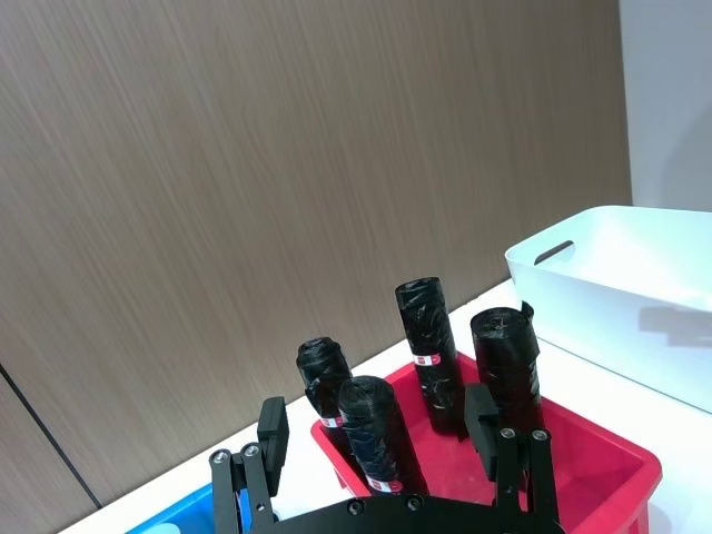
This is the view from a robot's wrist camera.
> Seen from the camera, which is farther off, pixel (512, 481) or pixel (314, 371)?
Pixel (314, 371).
> what's the real distance pixel (205, 177) to pixel (314, 371)
Answer in centimeters.
Roughly 26.4 centimeters.
> For this image, determine the depth of pixel (73, 47). Answer in centimeters.
Roughly 42.4 centimeters.
> How far from the camera would you say pixel (462, 327) is, in centimeters?
Roughly 64.9 centimeters.
> What's the distance to pixel (635, 283) from the camera position, in centimeters?
Roughly 59.7 centimeters.
> Find the distance between pixel (42, 480) and the camera. Answer in centimeters.
Roughly 47.1 centimeters.
> What depth does the camera see pixel (205, 177) at, in centimeters?
Roughly 49.8 centimeters.
